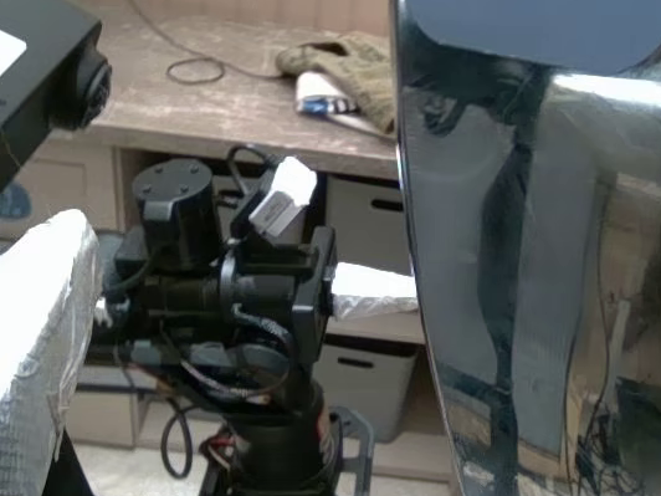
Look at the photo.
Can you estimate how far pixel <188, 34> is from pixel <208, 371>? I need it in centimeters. 133.3 centimeters
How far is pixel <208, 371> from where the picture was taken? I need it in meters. 0.621 meters
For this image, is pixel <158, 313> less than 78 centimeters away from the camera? Yes
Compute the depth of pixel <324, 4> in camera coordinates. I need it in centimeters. 190.4 centimeters
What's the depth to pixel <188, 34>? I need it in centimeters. 180.7 centimeters
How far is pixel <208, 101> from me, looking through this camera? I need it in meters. 1.541 meters
